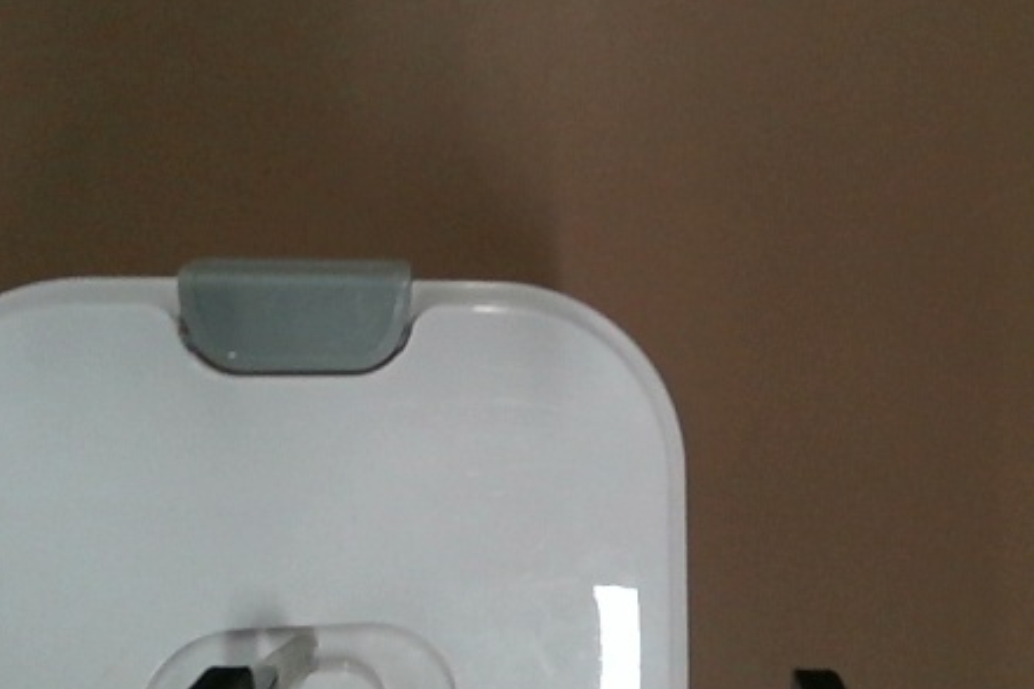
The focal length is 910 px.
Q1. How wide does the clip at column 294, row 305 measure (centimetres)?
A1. Roughly 3.2 cm.

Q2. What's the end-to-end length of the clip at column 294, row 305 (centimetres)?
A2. Roughly 6.4 cm.

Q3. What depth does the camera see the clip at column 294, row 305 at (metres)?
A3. Roughly 0.258 m.

